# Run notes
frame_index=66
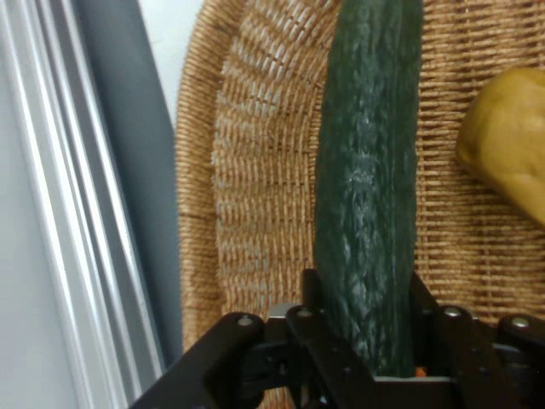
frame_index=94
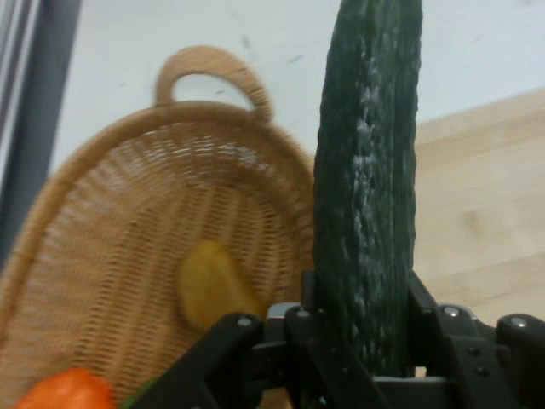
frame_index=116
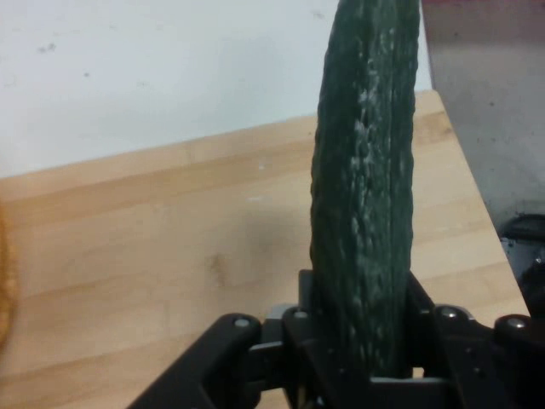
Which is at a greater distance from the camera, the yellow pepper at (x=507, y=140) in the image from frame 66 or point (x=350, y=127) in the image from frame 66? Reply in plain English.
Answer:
Looks like the yellow pepper at (x=507, y=140) in the image from frame 66.
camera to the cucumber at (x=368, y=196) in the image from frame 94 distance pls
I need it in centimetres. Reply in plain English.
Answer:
About 14.8 centimetres.
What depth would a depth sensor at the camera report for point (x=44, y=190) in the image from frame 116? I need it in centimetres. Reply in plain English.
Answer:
Roughly 36.3 centimetres.
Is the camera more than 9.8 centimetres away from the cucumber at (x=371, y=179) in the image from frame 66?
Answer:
Yes.
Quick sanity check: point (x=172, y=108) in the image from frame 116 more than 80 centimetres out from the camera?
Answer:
No.
